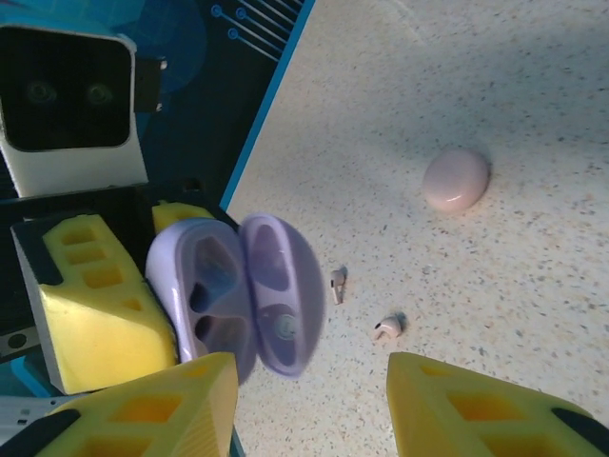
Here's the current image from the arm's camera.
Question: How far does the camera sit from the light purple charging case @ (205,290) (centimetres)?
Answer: ~9.9 centimetres

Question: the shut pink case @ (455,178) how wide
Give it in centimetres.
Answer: ~4.8 centimetres

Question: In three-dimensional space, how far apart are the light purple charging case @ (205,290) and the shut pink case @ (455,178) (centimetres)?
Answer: ~22.2 centimetres

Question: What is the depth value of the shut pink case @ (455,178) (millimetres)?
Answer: ~267 millimetres

